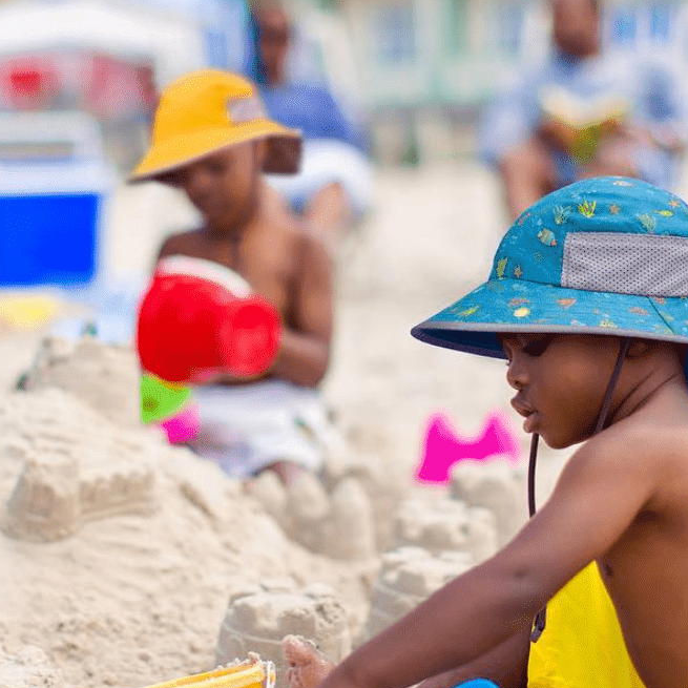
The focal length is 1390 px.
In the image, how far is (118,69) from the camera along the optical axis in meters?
24.4

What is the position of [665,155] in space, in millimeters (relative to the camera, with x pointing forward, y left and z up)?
(5299, -1233, 722)

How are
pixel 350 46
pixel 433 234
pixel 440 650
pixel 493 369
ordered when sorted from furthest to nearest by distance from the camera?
pixel 350 46
pixel 433 234
pixel 493 369
pixel 440 650

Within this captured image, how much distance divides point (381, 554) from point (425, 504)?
0.25m

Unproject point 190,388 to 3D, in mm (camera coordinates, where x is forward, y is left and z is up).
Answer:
(3159, 344, -99)

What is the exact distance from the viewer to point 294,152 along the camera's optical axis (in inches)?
126

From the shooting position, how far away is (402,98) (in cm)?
1949

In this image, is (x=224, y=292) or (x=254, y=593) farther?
(x=224, y=292)

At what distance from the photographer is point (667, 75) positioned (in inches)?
214

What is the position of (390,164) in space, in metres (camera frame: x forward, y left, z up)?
(12.00, -0.40, 1.54)

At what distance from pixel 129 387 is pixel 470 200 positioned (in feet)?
23.5

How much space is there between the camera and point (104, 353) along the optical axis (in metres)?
2.70

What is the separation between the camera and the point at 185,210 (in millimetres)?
7289

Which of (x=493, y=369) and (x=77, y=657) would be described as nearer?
(x=77, y=657)

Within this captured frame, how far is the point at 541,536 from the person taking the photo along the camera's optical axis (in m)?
1.44

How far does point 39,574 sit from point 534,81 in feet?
12.4

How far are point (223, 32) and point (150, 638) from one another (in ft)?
13.7

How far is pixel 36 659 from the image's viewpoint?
6.34ft

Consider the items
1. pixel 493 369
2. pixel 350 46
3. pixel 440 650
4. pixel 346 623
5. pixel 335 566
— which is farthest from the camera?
pixel 350 46

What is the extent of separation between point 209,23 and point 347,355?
2566mm

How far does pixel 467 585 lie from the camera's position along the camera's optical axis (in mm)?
1432

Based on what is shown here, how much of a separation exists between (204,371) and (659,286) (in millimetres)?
1390

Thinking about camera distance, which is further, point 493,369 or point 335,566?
point 493,369
